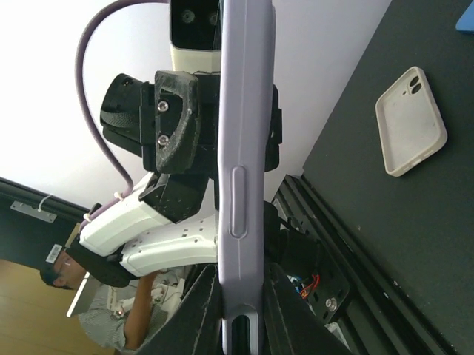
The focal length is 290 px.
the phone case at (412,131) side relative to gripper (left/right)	right
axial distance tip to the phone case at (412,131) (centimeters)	26.7
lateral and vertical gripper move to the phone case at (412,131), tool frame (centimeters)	right: 20.6; down: 2.8
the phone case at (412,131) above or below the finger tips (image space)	above
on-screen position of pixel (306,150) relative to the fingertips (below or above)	above
